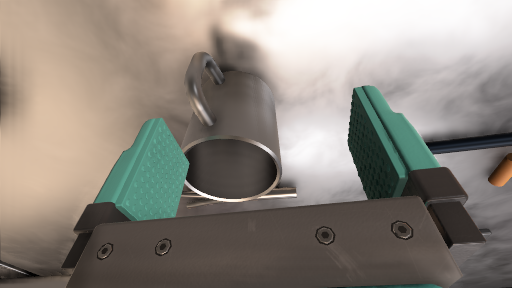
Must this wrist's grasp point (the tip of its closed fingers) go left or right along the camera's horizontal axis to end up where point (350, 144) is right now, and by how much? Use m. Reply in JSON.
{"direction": "right", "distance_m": 0.048}

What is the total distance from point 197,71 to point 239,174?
11.2cm

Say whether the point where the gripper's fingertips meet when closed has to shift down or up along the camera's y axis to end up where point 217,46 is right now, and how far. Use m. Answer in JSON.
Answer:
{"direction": "up", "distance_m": 0.080}

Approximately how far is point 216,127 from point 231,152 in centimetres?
9.1

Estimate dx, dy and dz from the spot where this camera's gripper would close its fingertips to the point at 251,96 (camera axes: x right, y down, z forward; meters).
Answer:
(-0.005, -0.033, 0.072)

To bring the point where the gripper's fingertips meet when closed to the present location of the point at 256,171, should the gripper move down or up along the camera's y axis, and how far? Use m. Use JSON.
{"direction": "down", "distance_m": 0.034}

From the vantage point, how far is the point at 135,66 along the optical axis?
23.0cm

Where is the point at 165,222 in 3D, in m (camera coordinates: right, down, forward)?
(-0.027, 0.023, 0.071)

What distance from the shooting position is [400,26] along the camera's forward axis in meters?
0.20

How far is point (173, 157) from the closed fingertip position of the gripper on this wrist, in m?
0.05

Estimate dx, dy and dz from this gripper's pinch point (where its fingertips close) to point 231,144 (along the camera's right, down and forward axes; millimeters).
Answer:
(-29, 8, 134)

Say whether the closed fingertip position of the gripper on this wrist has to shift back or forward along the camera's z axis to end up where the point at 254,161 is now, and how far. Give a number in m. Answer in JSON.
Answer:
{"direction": "forward", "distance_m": 0.112}

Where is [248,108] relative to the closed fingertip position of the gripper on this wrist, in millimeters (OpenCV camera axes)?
(-8, -21, 58)

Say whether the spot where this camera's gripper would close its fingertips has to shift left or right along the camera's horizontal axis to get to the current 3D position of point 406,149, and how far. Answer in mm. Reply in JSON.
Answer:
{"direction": "right", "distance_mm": 48}

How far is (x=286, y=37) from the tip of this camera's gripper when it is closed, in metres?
0.12

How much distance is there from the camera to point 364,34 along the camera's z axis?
207 mm

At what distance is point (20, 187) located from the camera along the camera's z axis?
14.85 inches

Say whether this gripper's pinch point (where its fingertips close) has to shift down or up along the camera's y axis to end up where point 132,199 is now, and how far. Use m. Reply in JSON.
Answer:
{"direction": "down", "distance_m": 0.029}

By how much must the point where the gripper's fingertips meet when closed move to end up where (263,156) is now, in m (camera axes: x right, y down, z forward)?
(0.006, 0.019, 0.106)

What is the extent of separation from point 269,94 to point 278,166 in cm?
8.0
